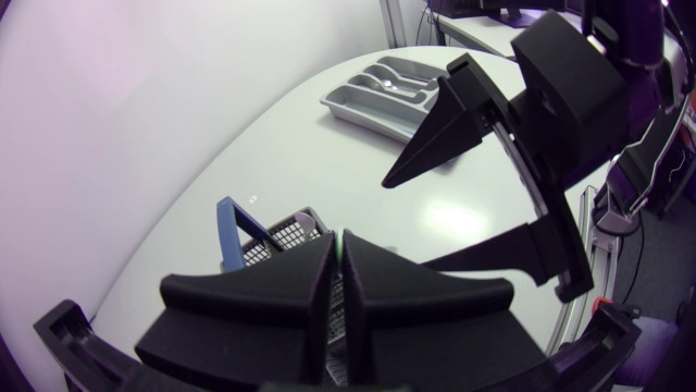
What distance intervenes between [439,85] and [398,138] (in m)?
0.371

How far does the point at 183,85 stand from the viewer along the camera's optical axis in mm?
539

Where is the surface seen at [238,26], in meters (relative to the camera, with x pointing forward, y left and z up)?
(0.591, 0.294, 0.449)

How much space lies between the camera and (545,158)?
8.4 centimetres

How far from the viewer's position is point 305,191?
49.3 centimetres

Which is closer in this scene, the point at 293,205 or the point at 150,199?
the point at 293,205

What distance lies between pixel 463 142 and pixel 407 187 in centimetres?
30.2

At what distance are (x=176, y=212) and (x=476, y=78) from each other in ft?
2.345

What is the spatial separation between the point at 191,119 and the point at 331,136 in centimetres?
40.1

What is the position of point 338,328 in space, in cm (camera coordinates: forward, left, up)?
(28.9, -0.1, -20.3)

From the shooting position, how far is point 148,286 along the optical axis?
0.435 m

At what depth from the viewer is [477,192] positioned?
14.88 inches

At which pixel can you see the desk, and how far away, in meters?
[327, 163], 0.525 meters

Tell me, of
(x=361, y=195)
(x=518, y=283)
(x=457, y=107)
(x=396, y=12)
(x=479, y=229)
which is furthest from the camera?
(x=396, y=12)

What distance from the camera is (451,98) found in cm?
12.4

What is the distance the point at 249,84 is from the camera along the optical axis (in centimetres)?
70.2

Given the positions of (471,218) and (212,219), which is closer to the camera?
(471,218)

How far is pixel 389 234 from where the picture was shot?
1.252ft
